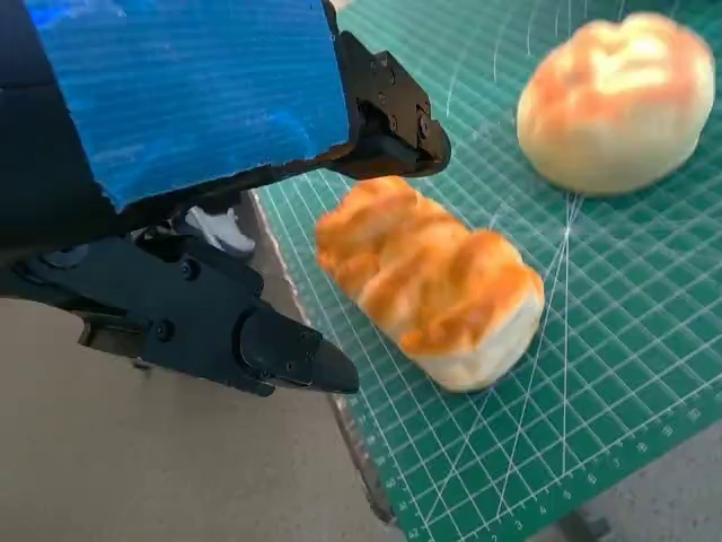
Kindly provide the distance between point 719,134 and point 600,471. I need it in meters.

~0.153 metres

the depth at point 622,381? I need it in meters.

~0.159 metres

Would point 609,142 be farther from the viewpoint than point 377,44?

no

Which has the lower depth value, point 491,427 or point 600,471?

point 600,471

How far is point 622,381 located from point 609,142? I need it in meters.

~0.093 metres

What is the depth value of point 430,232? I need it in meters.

~0.176 metres

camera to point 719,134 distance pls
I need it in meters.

~0.191 metres

